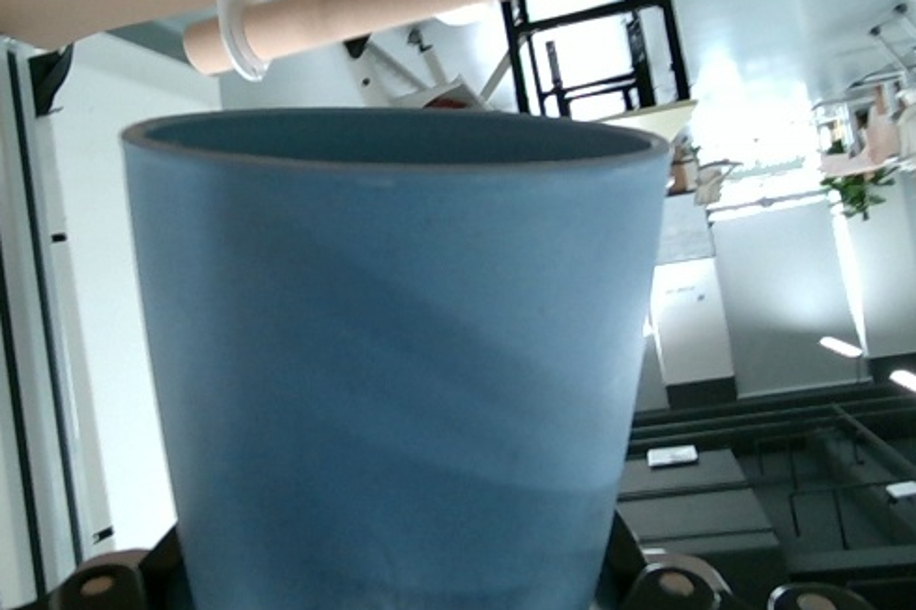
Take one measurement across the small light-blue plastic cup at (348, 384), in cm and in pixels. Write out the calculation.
Physical size ≈ 6.8 cm
Opposite edges: (154, 384), (638, 384)
Size in the image = 638 - 154 = 484 px
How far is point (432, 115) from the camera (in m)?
0.147
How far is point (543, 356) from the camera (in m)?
0.090
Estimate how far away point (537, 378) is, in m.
0.091
